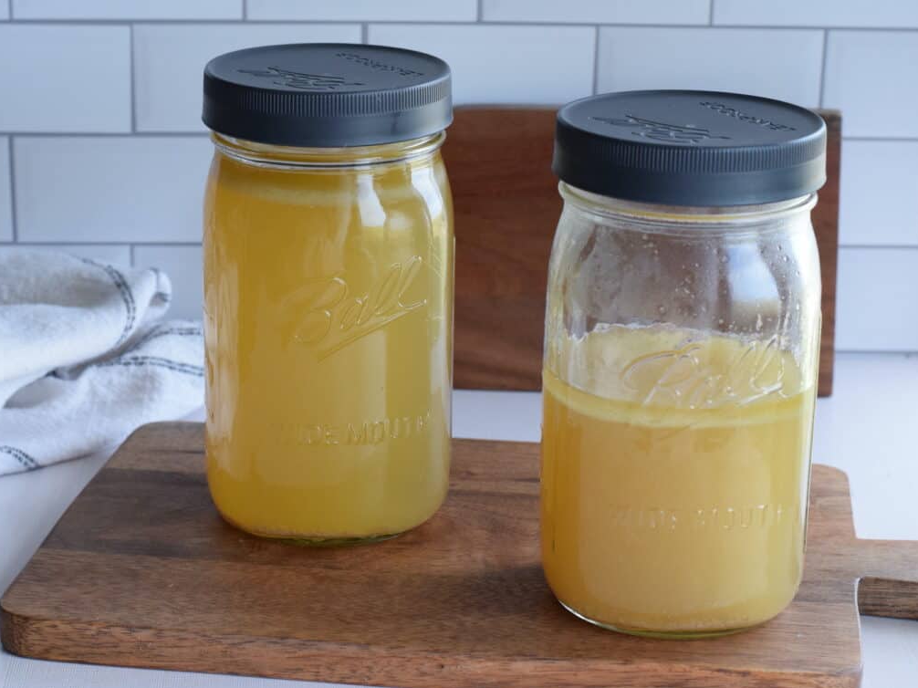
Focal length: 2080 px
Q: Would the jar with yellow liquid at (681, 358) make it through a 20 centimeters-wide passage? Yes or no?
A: Yes.
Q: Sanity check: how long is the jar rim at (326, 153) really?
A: 8.0 centimeters.
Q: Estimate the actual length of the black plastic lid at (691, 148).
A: 8.9 centimeters.
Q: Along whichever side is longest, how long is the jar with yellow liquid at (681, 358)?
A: 18.8 centimeters.
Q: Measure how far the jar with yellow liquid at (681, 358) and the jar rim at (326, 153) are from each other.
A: 15.1 centimeters.
